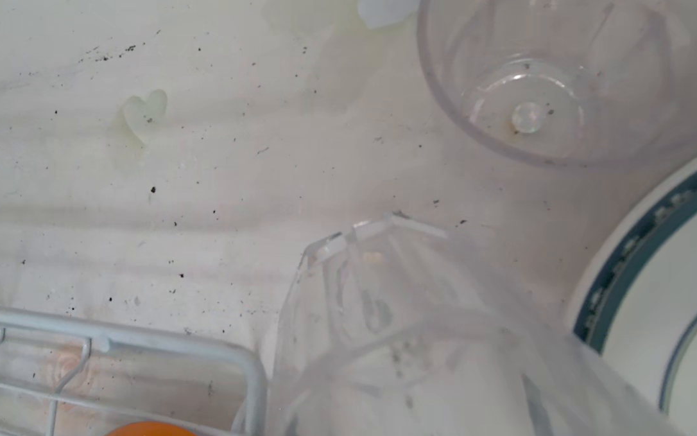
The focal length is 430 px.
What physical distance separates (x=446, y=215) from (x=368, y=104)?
66 millimetres

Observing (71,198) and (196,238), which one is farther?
(71,198)

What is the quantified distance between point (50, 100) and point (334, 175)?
0.218 m

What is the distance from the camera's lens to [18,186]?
26.9cm

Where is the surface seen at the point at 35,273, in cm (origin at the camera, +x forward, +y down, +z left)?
(25.6, 3.5, 21.0)

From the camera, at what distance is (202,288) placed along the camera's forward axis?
232 mm

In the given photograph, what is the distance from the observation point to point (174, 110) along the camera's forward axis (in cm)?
25.3

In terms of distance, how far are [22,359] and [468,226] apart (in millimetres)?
281

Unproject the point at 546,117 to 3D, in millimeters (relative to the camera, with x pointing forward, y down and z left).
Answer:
(214, -42, -86)

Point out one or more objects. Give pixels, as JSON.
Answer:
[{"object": "clear plastic cup", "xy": [431, 411]}]

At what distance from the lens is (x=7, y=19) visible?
29.6 centimetres

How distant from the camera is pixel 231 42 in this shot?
0.253 metres

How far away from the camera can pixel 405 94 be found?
22.8 centimetres

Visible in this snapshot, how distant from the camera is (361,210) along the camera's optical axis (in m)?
0.223

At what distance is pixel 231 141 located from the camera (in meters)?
0.242

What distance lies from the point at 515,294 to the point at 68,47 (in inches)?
12.52
